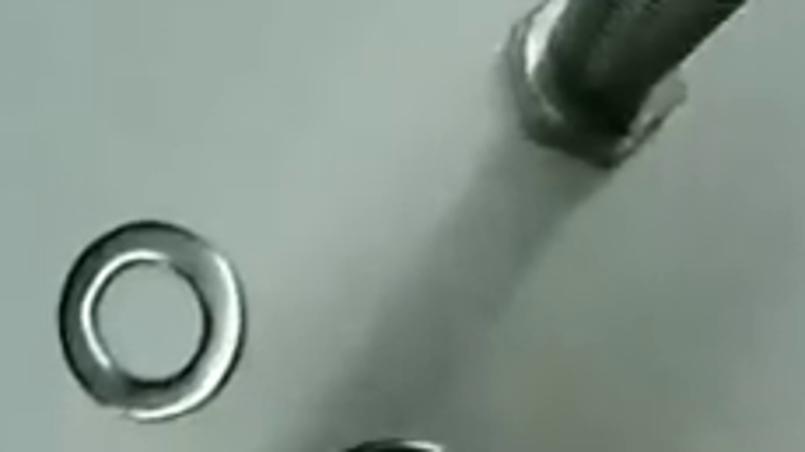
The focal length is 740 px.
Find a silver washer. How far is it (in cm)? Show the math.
Location: (176, 250)
Endpoints: (152, 222), (152, 418)
Size in the image = 418 - 222 = 196 px
True size ≈ 3.8 cm
Distance from the camera = focal length * true size / size in the image = 740 * 3.8 / 196 = 14.3 cm
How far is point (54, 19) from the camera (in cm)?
14.5
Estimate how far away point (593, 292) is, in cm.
13.6
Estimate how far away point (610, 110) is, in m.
0.12
